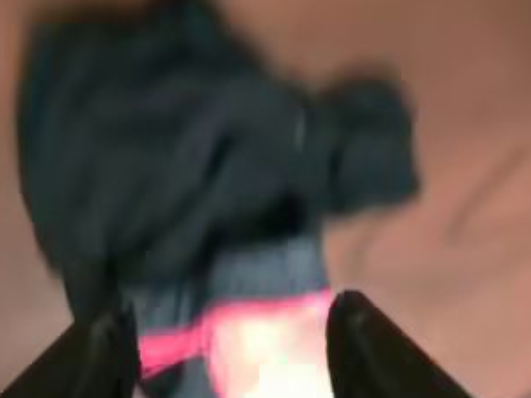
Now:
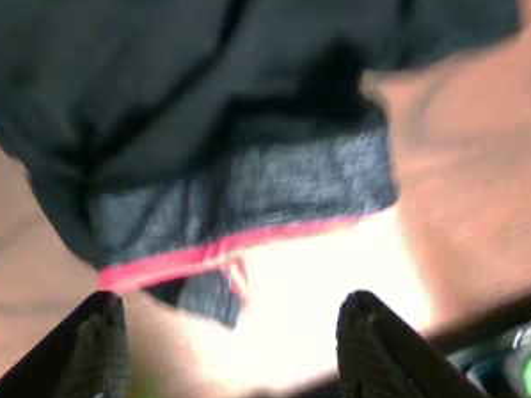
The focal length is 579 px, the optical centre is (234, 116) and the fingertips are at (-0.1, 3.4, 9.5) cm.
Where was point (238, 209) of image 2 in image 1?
[215, 294]
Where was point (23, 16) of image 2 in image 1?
[84, 163]
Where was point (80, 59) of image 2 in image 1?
[116, 191]
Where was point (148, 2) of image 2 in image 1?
[158, 158]
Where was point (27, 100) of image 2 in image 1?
[77, 220]
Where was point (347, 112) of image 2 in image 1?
[293, 226]
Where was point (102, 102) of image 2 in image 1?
[125, 224]
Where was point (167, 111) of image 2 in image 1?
[168, 233]
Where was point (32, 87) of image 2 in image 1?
[83, 212]
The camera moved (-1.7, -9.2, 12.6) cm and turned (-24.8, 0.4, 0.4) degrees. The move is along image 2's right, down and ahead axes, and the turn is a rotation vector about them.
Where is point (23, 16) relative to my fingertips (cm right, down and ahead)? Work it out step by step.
In image 1: (84, 163)
Lens distortion: small
Without the rotation = (84, 163) rotated by (24.8, -0.4, -0.4) degrees = (70, -96)
Shift in y = -96 - 16 = -112 px
Pixels from centre = -96 - 116 = -212 px
Depth = (focal length * move down - pixels from centre * move ahead) / shift = (579 * (-9.2) - (-212) * 12.6) / (-112) = (-5326.8 - (-2671.2)) / (-112) = -2655.6 / (-112) = 23.7 cm
Right of the camera = (x - centre x) * depth / focal length = (23 - 234) * 23.7 / 579 = -8.6 cm
Down from the camera = (y - centre y) * depth / focal length = (16 - 116) * 23.7 / 579 = -4.1 cm
Offset = (right, down, depth) - fingertips = (-8.6, -4.1, 23.7) - (-0.1, 3.4, 9.5) = (-8.5, -7.5, 14.2) cm
Is that point where the fingertips would close? no
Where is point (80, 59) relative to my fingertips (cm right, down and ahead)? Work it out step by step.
In image 1: (116, 191)
Lens distortion: small
Without the rotation = (116, 191) rotated by (24.8, -0.4, -0.4) degrees = (107, -65)
Shift in y = -65 - 59 = -124 px
Pixels from centre = -65 - 116 = -181 px
Depth = (focal length * move down - pixels from centre * move ahead) / shift = (579 * (-9.2) - (-181) * 12.6) / (-124) = (-5326.8 - (-2280.6)) / (-124) = -3046.2 / (-124) = 24.6 cm
Right of the camera = (x - centre x) * depth / focal length = (80 - 234) * 24.6 / 579 = -6.5 cm
Down from the camera = (y - centre y) * depth / focal length = (59 - 116) * 24.6 / 579 = -2.4 cm
Offset = (right, down, depth) - fingertips = (-6.5, -2.4, 24.6) - (-0.1, 3.4, 9.5) = (-6.4, -5.8, 15.1) cm
Is that point where the fingertips would close? no
